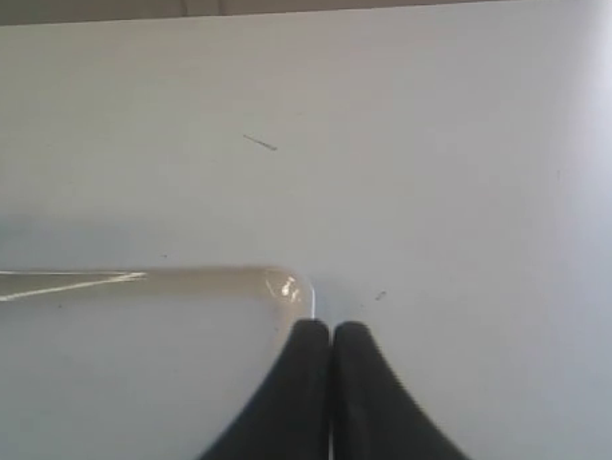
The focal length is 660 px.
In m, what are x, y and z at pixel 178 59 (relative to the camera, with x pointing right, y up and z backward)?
(-0.124, 0.165, -0.635)

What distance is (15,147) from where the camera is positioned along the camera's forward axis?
1.722 ft

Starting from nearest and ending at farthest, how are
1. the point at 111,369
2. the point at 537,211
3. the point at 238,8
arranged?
1. the point at 111,369
2. the point at 537,211
3. the point at 238,8

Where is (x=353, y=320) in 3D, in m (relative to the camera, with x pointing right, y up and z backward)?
(0.025, -0.047, -0.351)

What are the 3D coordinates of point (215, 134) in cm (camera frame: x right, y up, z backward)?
(-7.1, 7.5, -51.6)

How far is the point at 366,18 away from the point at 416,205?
33.1 cm

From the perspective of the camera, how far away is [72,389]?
33.1 centimetres

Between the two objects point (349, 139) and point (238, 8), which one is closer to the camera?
point (349, 139)

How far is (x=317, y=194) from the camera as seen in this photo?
441mm

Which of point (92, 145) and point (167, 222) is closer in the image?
point (167, 222)

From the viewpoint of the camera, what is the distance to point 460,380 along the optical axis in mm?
315

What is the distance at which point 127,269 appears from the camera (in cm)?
39.0

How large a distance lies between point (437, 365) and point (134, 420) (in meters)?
0.144

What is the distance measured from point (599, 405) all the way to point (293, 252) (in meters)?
0.182

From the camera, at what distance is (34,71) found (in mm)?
636

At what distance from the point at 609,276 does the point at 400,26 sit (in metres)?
0.385

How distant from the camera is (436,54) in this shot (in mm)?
597

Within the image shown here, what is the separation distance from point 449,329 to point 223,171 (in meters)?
0.209

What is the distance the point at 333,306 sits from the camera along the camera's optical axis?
359 mm

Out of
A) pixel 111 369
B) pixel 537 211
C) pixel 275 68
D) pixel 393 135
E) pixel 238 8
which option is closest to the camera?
pixel 111 369

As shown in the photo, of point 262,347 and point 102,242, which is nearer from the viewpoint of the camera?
point 262,347

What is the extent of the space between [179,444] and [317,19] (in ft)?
1.654

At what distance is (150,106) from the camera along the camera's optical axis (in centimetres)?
56.1
